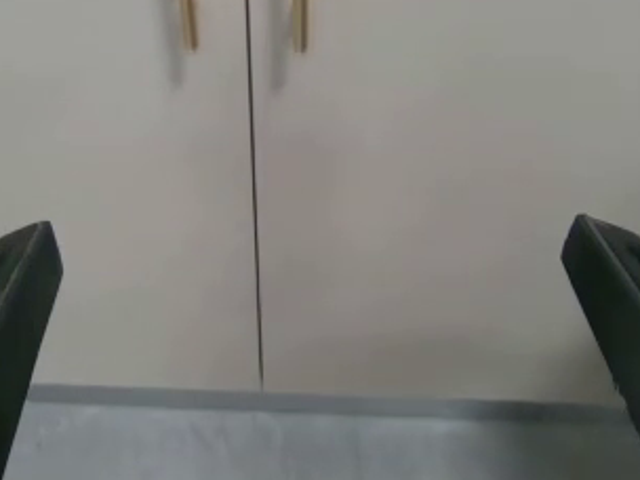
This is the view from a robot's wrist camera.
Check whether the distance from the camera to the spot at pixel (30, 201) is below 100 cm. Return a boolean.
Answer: true
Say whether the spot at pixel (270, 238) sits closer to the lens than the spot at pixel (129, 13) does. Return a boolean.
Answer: false
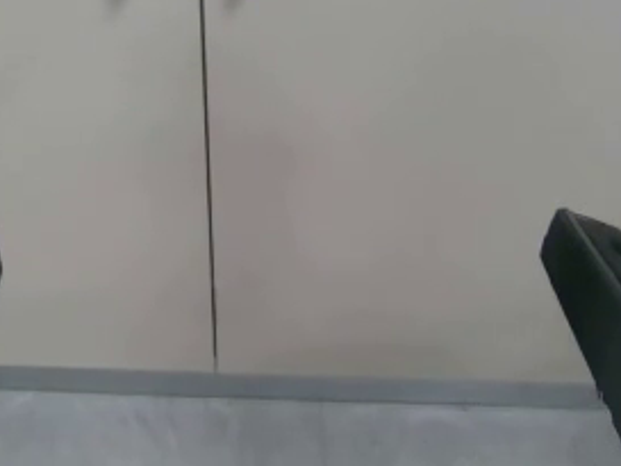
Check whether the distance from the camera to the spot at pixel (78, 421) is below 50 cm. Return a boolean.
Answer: false
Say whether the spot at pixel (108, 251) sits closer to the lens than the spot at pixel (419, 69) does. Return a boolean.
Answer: false
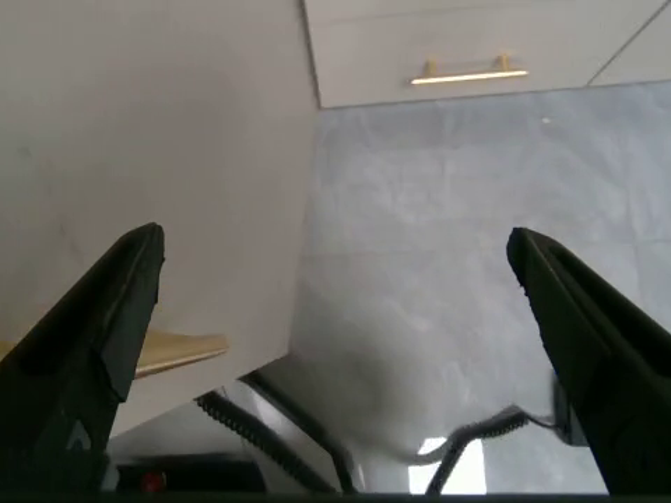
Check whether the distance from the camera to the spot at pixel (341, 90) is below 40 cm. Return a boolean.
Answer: false
